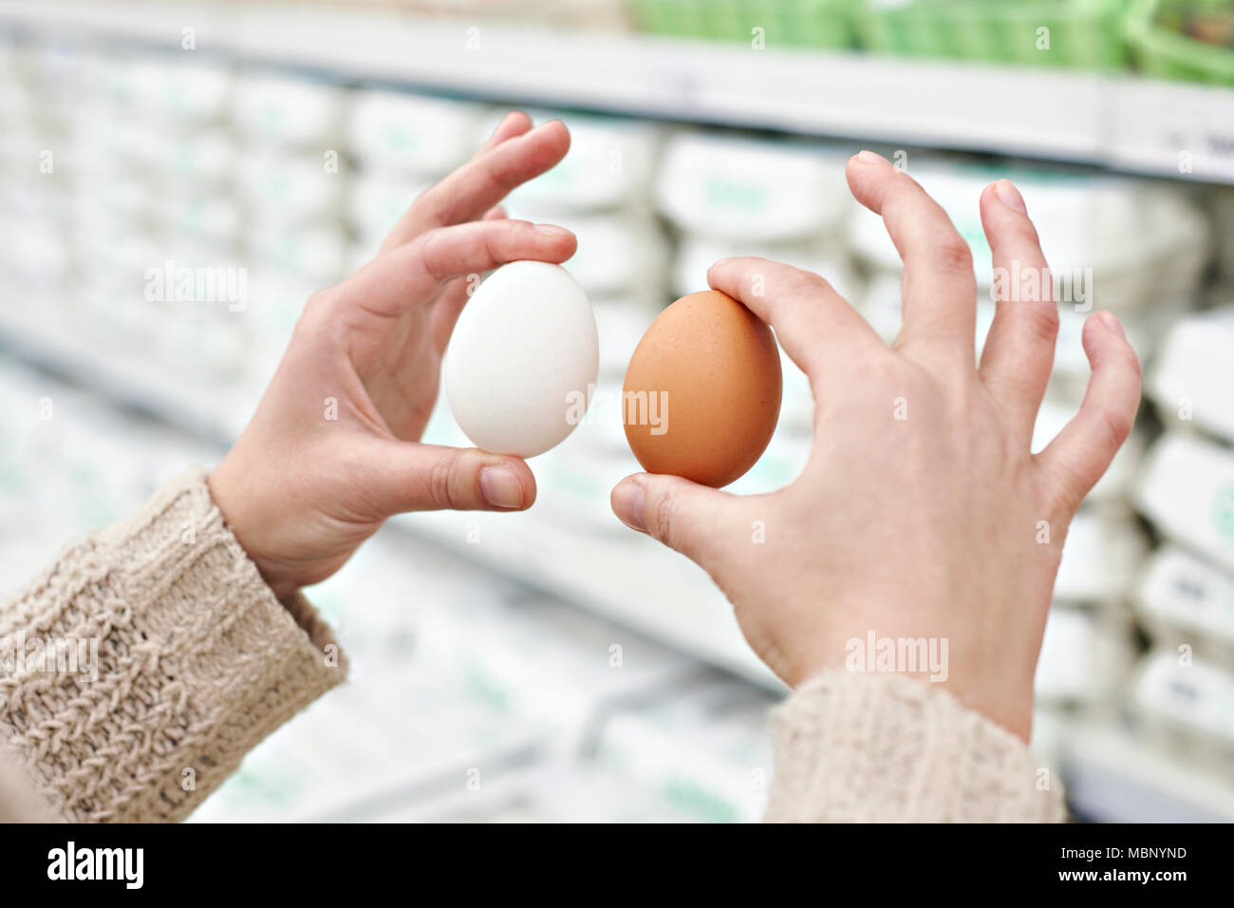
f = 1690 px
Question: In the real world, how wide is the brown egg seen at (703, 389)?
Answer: 45 millimeters.

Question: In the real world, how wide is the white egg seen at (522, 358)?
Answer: 44 millimeters.

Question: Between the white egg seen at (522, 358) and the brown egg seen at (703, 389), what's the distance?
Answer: 55 millimeters.

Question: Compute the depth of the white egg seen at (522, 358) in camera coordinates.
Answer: 500 millimeters.

